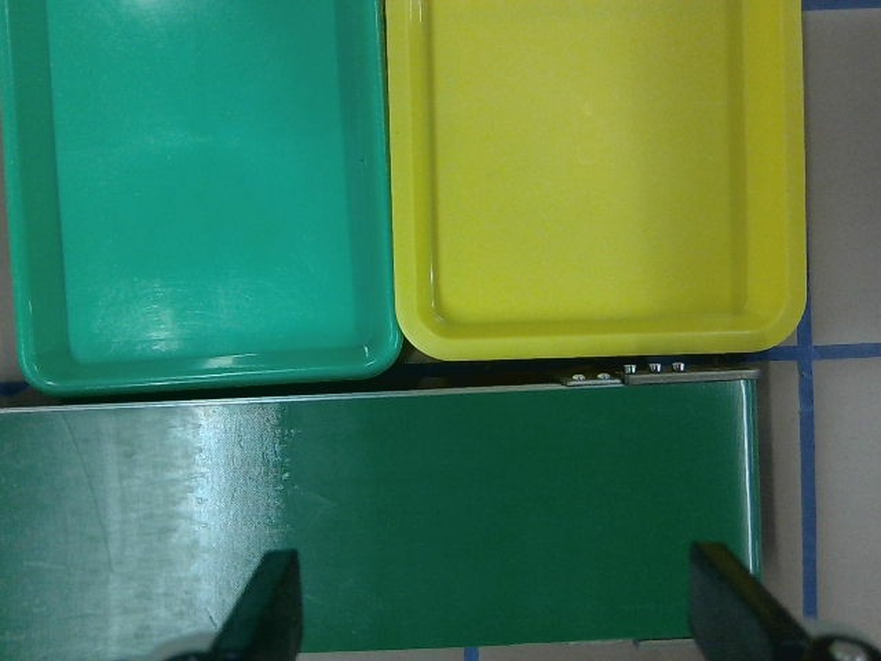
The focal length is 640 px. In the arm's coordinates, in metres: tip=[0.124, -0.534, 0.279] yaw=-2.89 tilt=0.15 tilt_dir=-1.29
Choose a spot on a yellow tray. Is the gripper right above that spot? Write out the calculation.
Yellow tray: pixel (598, 154)
Where the gripper would land: (467, 445)
Gap right in the image ≈ 0.094 m
Gap up in the image ≈ 0.188 m
Image right, in the arm's axes = (cos(yaw), sin(yaw)) = (cos(-2.89), sin(-2.89)) = (-0.969, -0.249)
Image up, in the arm's axes = (-sin(yaw), cos(yaw)) = (0.249, -0.969)
Move = gap right · image right + gap up · image up = 0.094 · (-0.969, -0.249) + 0.188 · (0.249, -0.969) = (-0.044, -0.206) m
Target = tip + move = (0.124, -0.534) + (-0.044, -0.206) = (0.080, -0.740) m
Length of the move = √((-0.044)² + (-0.206)²) = 0.211 m
Lined up (within 0.02 m)? 0.211 ≥ 0.02, so no
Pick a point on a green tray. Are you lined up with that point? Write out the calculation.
Green tray: pixel (197, 150)
Where the gripper would land: (467, 445)
Gap right in the image ≈ -0.179 m
Gap up in the image ≈ 0.196 m
Image right, in the arm's axes = (cos(yaw), sin(yaw)) = (cos(-2.89), sin(-2.89)) = (-0.969, -0.249)
Image up, in the arm's axes = (-sin(yaw), cos(yaw)) = (0.249, -0.969)
Move = gap right · image right + gap up · image up = -0.179 · (-0.969, -0.249) + 0.196 · (0.249, -0.969) = (0.222, -0.145) m
Target = tip + move = (0.124, -0.534) + (0.222, -0.145) = (0.346, -0.679) m
Length of the move = √(0.222² + (-0.145)²) = 0.265 m
Lined up (within 0.02 m)? 0.265 ≥ 0.02, so no
